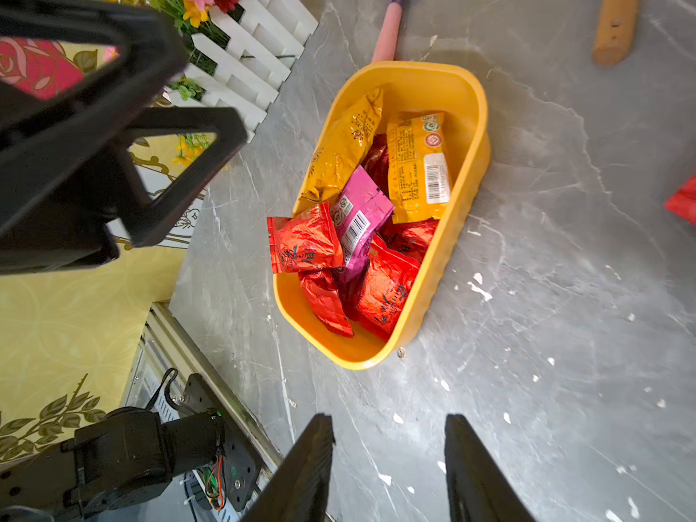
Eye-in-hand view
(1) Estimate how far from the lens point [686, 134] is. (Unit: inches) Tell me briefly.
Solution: The photo places point [686, 134] at a depth of 6.9 inches.
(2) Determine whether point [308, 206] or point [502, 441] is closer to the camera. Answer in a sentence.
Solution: Checking point [308, 206] against point [502, 441], the one with less depth is point [502, 441].
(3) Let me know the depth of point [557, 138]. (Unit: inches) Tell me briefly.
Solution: Measured from the camera, point [557, 138] is 8.8 inches away.
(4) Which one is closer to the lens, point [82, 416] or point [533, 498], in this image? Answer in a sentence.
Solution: Between point [82, 416] and point [533, 498], the one closer to the camera is point [533, 498].
